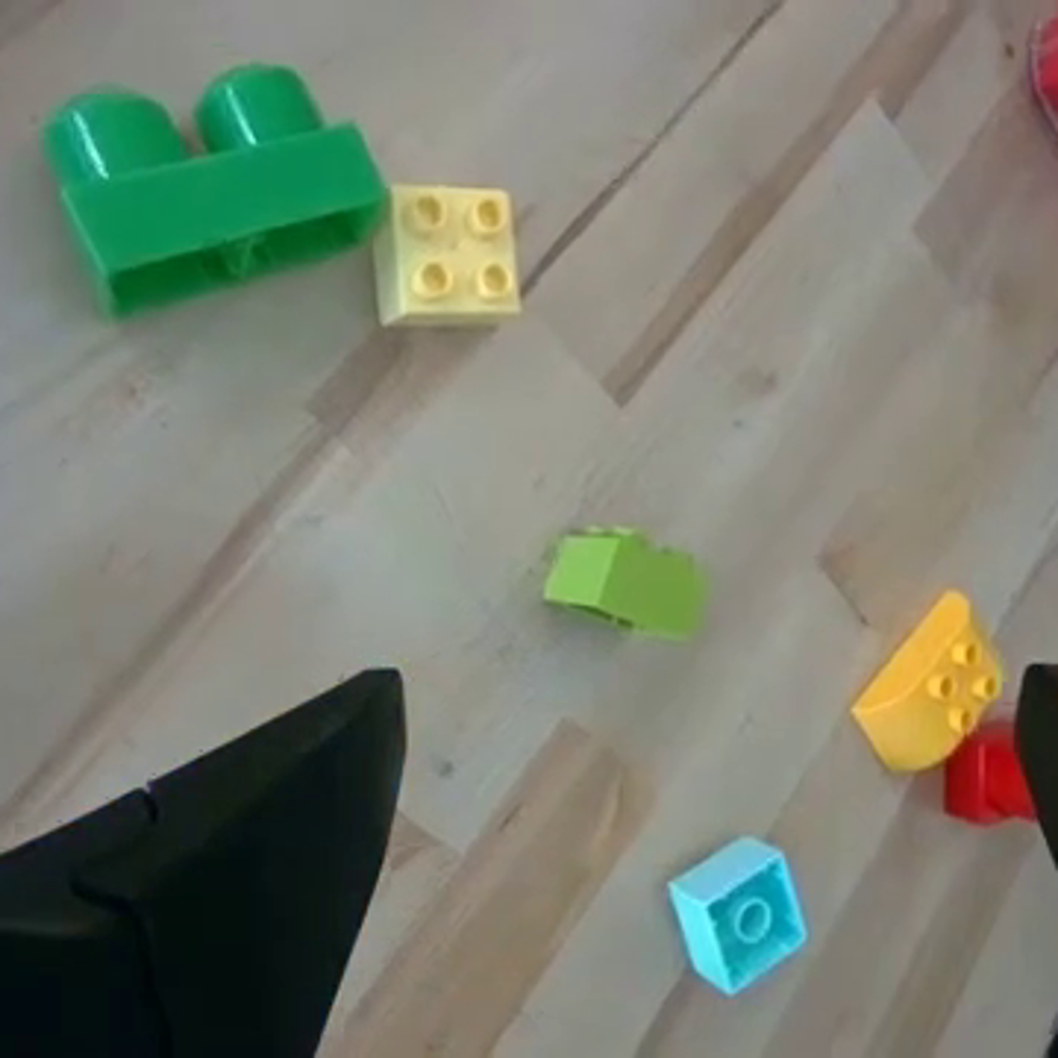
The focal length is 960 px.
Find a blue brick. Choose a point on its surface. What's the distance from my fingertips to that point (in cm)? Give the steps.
Where the fingertips would meet: at (722, 704), depth ≈ 11.0 cm
Blue brick: at (733, 894), depth ≈ 28.8 cm
Ahead = object depth - fingertip depth = 28.8 - 11.0 = 17.8 cm
Right of the fingertips ≈ 2.0 cm
Down from the fingertips ≈ 8.9 cm
Distance = √(ahead² + right² + down²) = √(17.8² + 2.0² + 8.9²) = 20.0 cm
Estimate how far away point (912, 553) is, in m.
0.348
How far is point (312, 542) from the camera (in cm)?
24.1
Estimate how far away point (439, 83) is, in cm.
25.5
